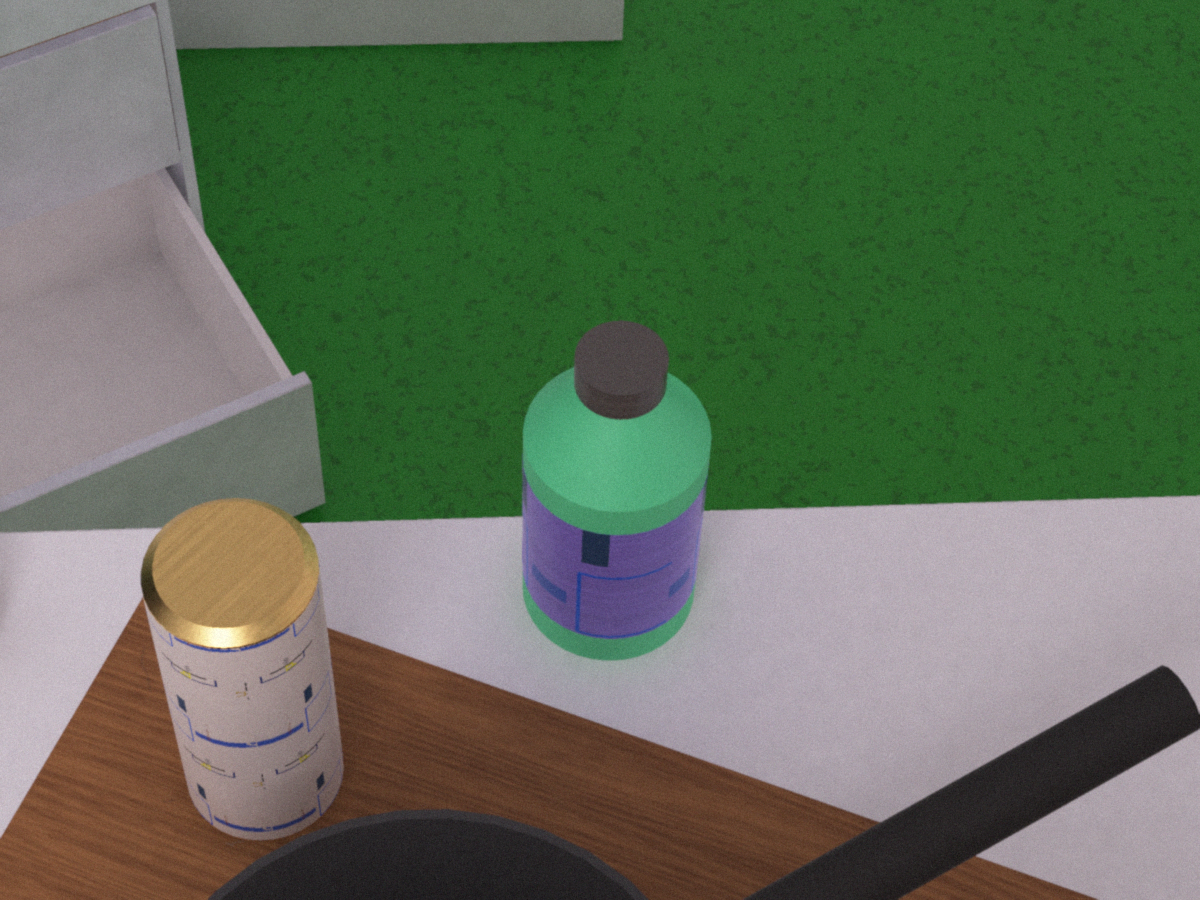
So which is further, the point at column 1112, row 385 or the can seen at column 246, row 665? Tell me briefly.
That would be the point at column 1112, row 385.
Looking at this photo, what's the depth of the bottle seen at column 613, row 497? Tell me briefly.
About 0.78 m from the camera.
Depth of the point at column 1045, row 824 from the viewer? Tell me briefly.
0.82 m or so.
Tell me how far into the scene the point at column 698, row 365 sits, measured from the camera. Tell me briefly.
Roughly 1.94 m from the viewpoint.
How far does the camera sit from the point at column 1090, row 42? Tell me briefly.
About 2.17 m from the camera.
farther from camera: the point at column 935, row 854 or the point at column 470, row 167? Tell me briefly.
The point at column 470, row 167, it's more distant.
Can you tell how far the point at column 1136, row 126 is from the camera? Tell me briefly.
Its depth is about 2.11 m.
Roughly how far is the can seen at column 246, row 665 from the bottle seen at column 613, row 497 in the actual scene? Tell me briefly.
approx 0.14 m
